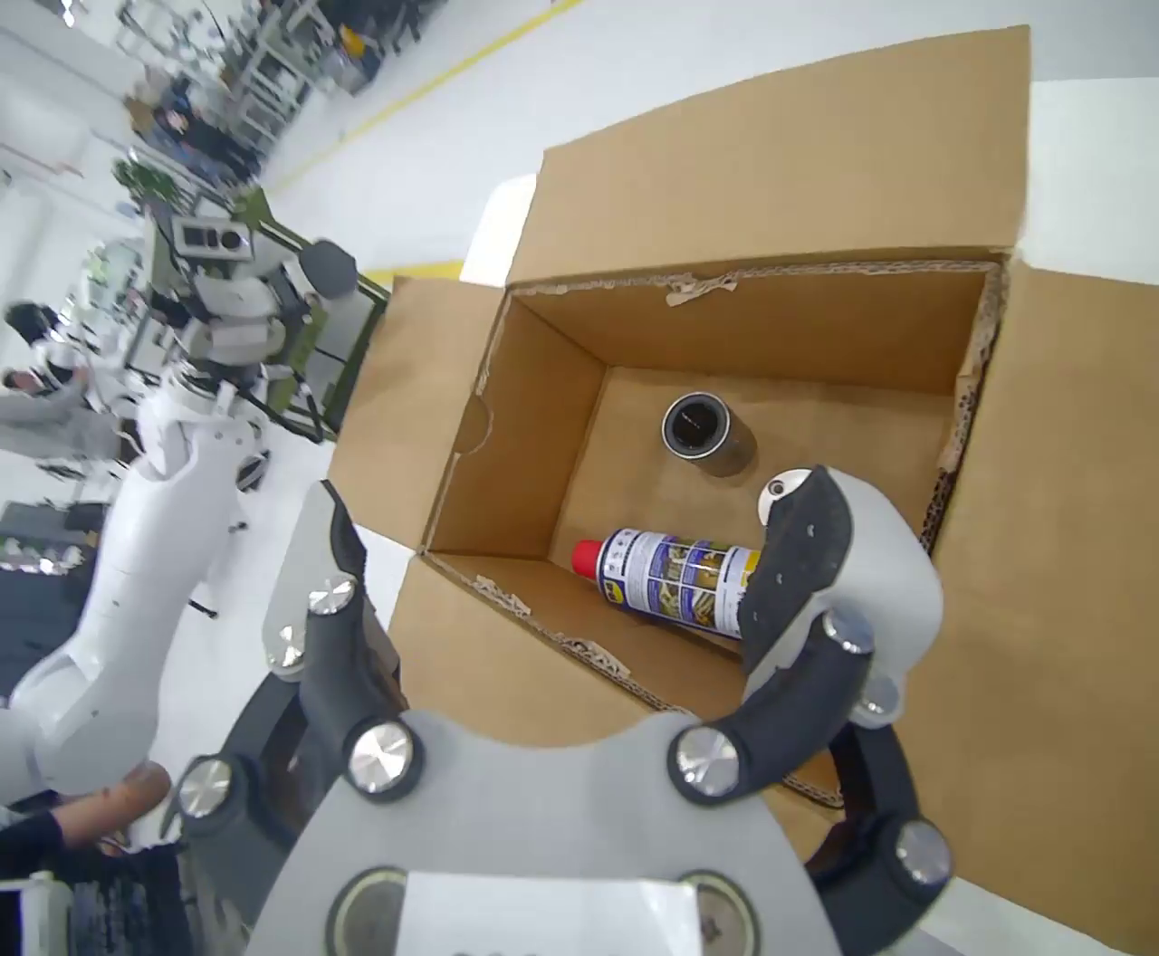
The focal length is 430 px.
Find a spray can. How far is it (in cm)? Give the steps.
Location: (690, 582)
Edge pixels: (651, 614), (670, 535)
Size in the image = √((670 - 651)² + (614 - 535)²) = 81 px
Real size ≈ 6.0 cm
Distance = focal length × real size / size in the image = 430 × 6.0 / 81 = 31.9 cm
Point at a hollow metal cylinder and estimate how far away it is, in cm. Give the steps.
Location: (702, 429)
Edge pixels: (684, 460), (732, 412)
Size in the image = √((732 - 684)² + (460 - 412)²) = 68 px
Real size ≈ 4.8 cm
Distance = focal length × real size / size in the image = 430 × 4.8 / 68 = 30.4 cm
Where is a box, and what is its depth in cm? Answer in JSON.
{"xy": [794, 243], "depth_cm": 20.9}
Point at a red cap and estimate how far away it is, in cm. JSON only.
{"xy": [585, 556], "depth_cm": 37.3}
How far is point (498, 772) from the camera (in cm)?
5.4
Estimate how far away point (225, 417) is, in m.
0.362
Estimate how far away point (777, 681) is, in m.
0.065
